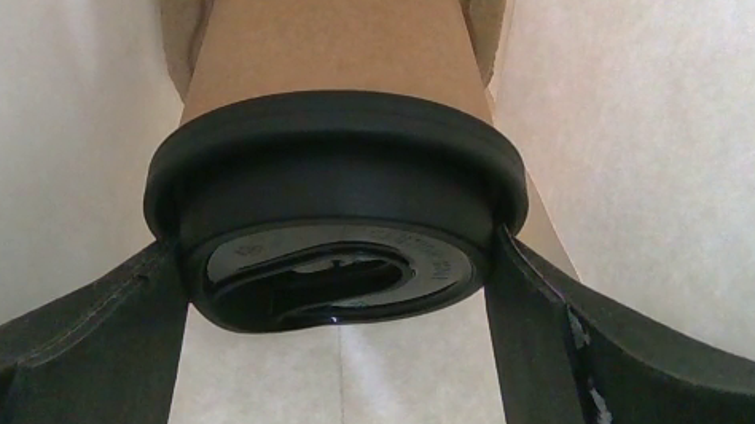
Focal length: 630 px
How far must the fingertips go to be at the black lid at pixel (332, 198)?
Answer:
approx. 3.3cm
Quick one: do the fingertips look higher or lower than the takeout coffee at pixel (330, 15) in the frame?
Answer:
lower
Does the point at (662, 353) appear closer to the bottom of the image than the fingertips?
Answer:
yes
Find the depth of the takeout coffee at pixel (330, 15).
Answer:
approx. 14.9cm
